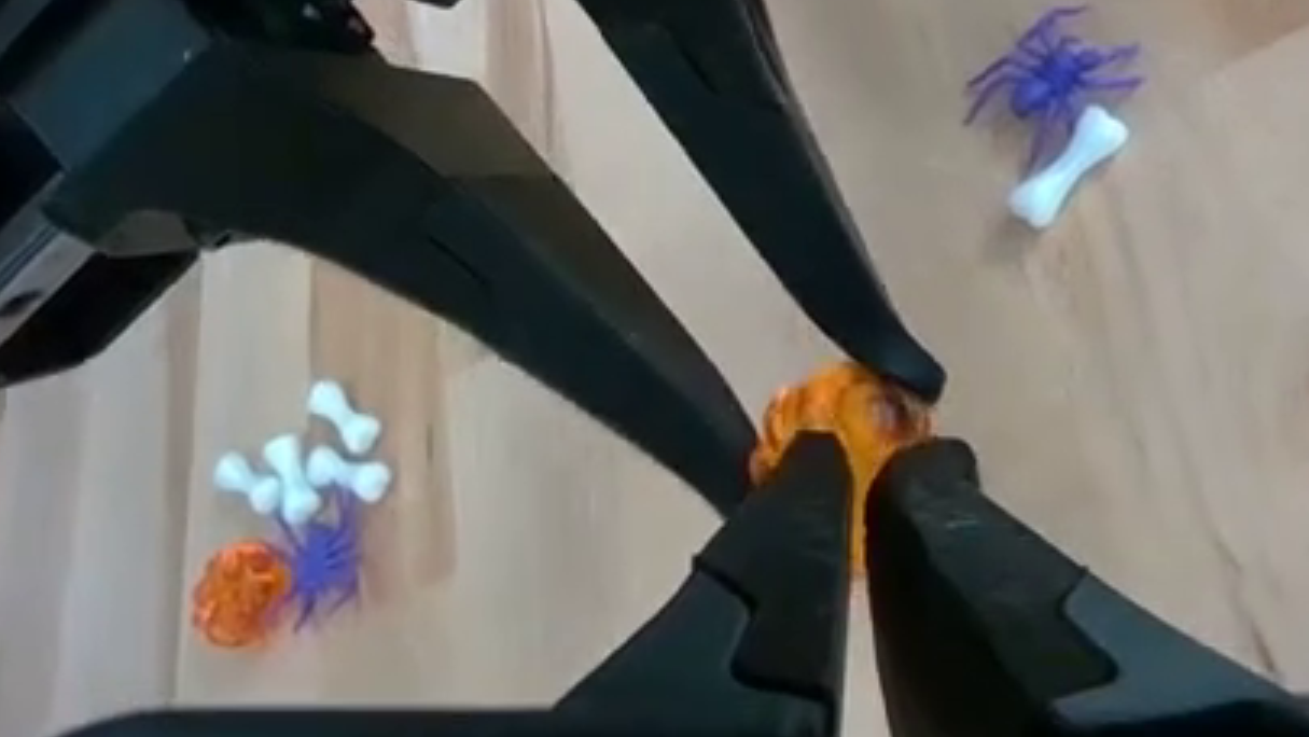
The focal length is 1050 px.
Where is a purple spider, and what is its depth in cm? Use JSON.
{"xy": [1052, 66], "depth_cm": 20.5}
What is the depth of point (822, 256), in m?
0.114
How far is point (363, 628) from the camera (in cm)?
23.0
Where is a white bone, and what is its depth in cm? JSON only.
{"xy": [1035, 198], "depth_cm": 19.2}
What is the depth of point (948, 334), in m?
0.193
